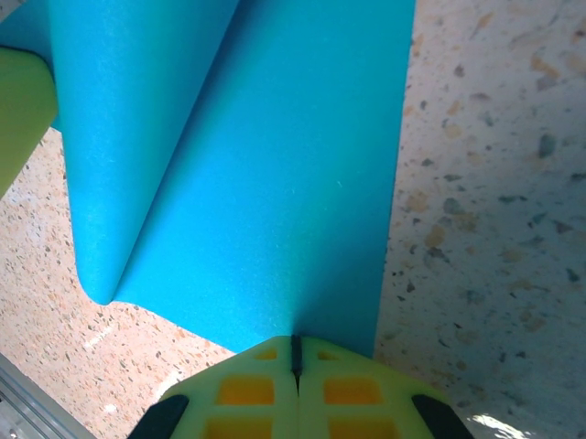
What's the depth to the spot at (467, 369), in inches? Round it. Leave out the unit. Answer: 3
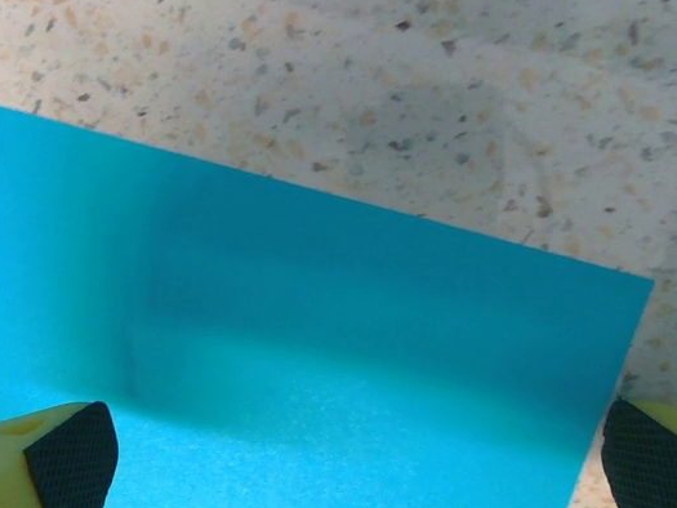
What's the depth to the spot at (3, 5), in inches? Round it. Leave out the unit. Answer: 4
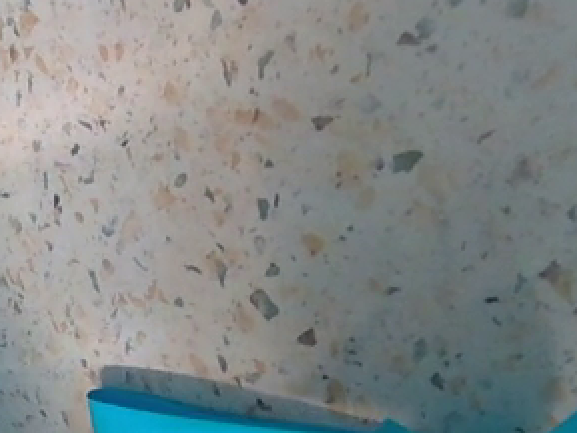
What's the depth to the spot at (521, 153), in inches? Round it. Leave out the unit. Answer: 3
